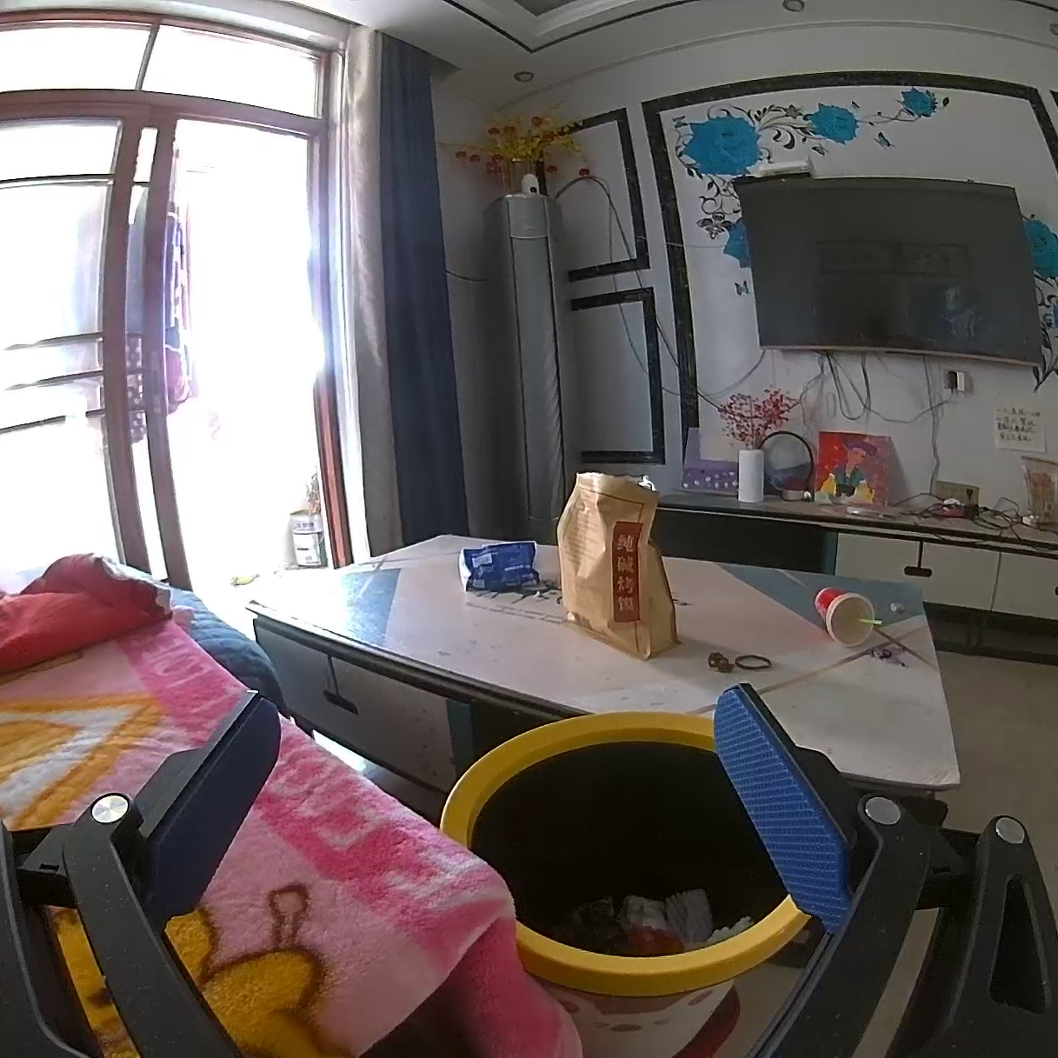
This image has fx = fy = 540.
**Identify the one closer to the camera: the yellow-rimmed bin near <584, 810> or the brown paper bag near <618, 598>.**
yellow-rimmed bin

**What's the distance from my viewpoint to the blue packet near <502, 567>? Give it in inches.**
43.3

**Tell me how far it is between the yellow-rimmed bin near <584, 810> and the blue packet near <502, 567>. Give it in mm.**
698

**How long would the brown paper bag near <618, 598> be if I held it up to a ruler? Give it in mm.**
257

